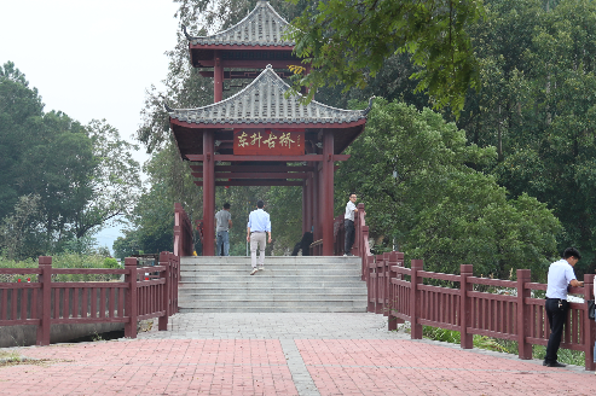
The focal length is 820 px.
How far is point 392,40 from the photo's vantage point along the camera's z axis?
826cm

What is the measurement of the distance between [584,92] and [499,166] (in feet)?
14.5

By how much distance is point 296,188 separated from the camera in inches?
1312

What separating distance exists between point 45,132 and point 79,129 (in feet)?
12.8

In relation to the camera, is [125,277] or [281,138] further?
[281,138]

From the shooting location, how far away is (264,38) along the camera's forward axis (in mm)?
25925

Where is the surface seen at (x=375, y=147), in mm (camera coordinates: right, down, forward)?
(2520, -1635, 26690)

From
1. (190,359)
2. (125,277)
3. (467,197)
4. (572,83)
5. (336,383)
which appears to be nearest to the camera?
(336,383)

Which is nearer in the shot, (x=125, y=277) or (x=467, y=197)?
(x=125, y=277)

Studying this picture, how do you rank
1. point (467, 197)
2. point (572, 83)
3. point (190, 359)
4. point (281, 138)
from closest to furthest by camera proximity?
point (190, 359), point (281, 138), point (467, 197), point (572, 83)

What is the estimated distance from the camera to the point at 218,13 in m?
36.0

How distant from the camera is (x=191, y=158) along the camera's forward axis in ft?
74.8

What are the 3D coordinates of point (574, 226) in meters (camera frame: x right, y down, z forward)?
(11.69, 1.20, 34.66)

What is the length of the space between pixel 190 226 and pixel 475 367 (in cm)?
1532

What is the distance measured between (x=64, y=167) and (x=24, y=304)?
169 ft

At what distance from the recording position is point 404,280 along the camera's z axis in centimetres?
1441

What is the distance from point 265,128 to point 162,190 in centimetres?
3202

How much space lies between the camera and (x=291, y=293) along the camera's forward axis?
739 inches

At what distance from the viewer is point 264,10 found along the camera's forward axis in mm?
27652

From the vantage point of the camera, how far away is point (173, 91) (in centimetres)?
3618

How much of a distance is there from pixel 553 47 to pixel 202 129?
56.2ft

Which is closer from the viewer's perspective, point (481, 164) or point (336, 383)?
point (336, 383)

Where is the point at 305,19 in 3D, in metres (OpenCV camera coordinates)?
(0.07, -1.77, 8.11)
